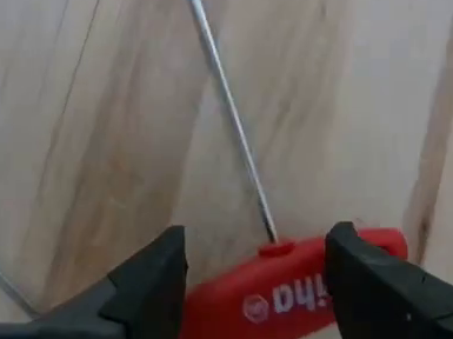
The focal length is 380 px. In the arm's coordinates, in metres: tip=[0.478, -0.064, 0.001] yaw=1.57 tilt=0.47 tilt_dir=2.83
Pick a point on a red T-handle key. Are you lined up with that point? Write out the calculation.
Red T-handle key: pixel (285, 299)
Where the gripper would land: (257, 245)
Gap right in the picture ≈ 0.005 m
Gap up in the picture ≈ -0.013 m
Picture right, in the arm's axes = (cos(yaw), sin(yaw)) = (cos(1.57), sin(1.57)) = (0.001, 1.000)
Picture up, in the arm's axes = (-sin(yaw), cos(yaw)) = (-1.000, 0.001)
Move = gap right × picture right + gap up × picture up = 0.005 × (0.001, 1.000) + (-0.013) × (-1.000, 0.001) = (0.013, 0.005) m
Goal = tip + move = (0.478, -0.064) + (0.013, 0.005) = (0.491, -0.059) m
Distance to move = √(0.013² + 0.005²) = 0.014 m
Lined up (within 0.02 m)? 0.014 < 0.02, so yes
